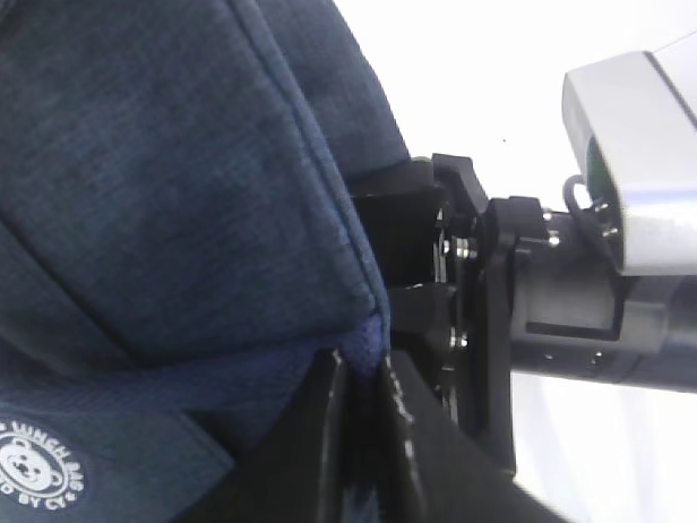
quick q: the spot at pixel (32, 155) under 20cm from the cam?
Yes
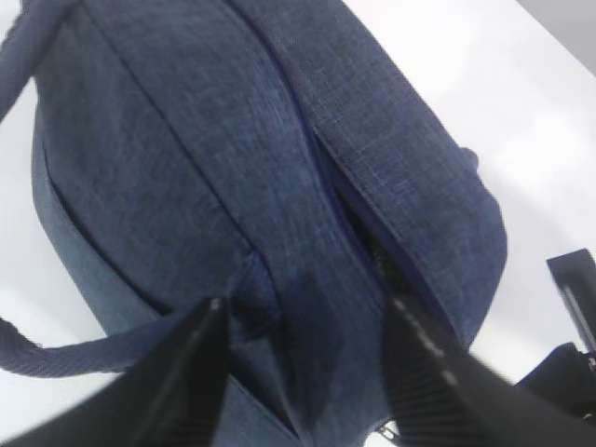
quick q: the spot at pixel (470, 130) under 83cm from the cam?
Yes
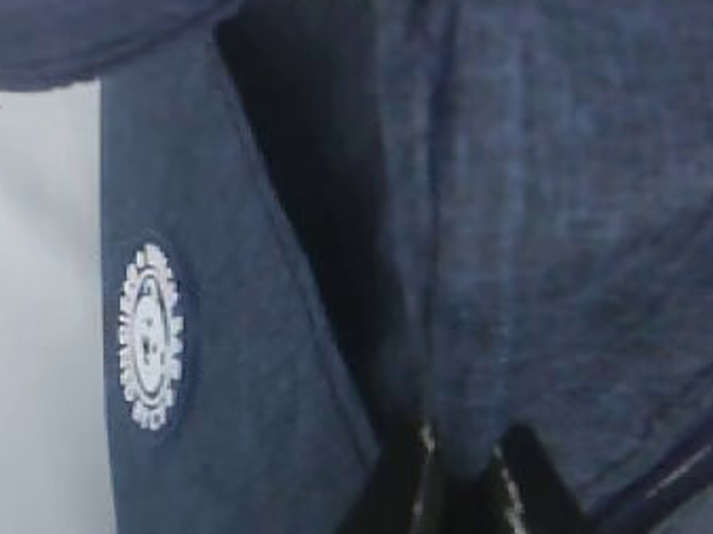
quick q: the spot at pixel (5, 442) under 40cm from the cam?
Yes
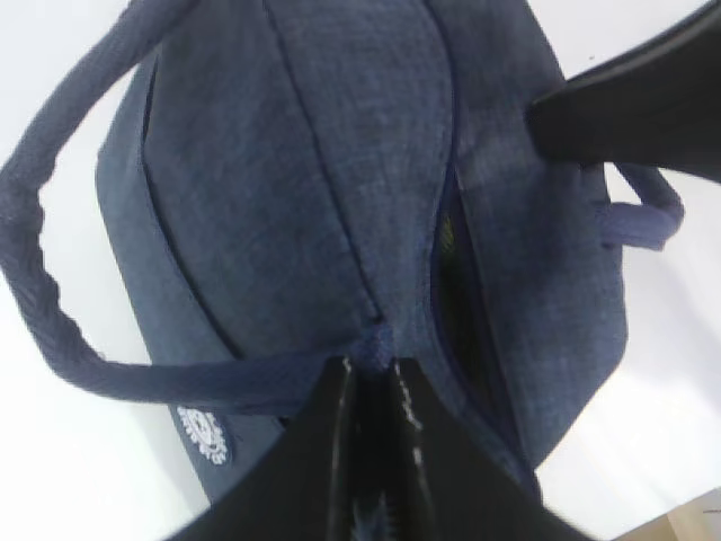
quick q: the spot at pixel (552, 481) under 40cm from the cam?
Yes
